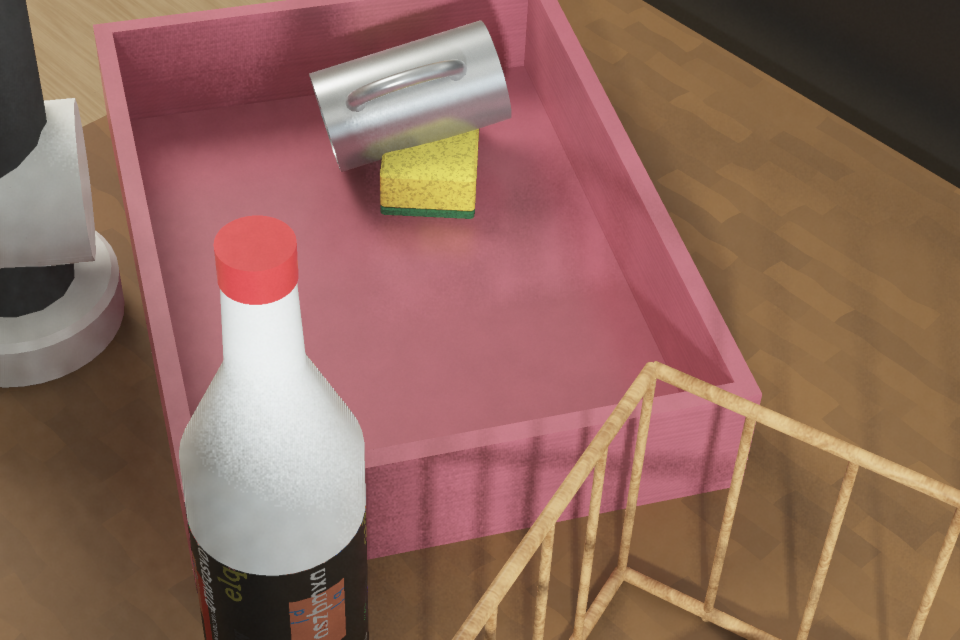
the mug located at (412, 95) depth (from camera)	104.4 cm
the bottle located at (273, 463) camera distance	66.1 cm
distance from the bottle located at (273, 463) to the spot at pixel (346, 56)	53.5 cm
estimated 3D distance, the mug located at (412, 95) to the spot at pixel (184, 507)	33.2 cm
the spot at pixel (466, 63) z-depth	104.7 cm
depth reading for the spot at pixel (771, 290)	104.1 cm
